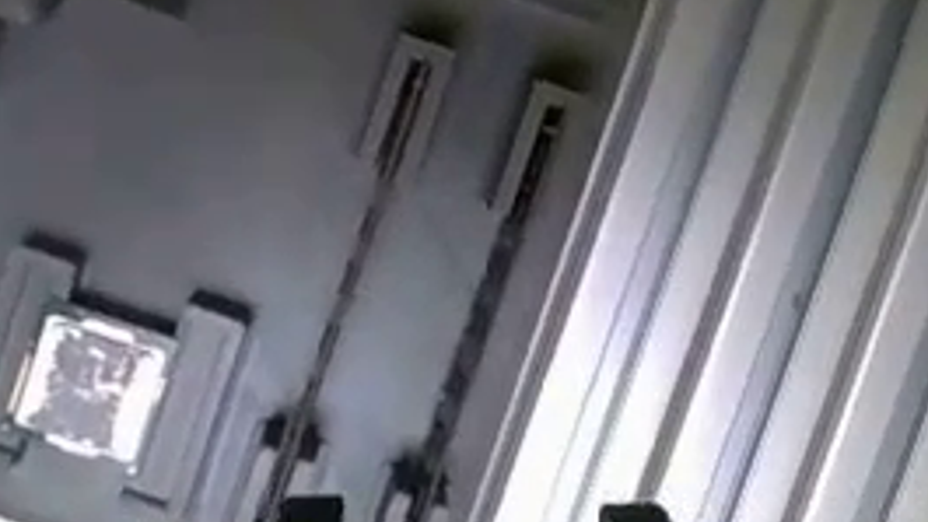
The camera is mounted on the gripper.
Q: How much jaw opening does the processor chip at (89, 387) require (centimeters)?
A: 3.5
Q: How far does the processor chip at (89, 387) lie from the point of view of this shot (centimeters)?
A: 36.0
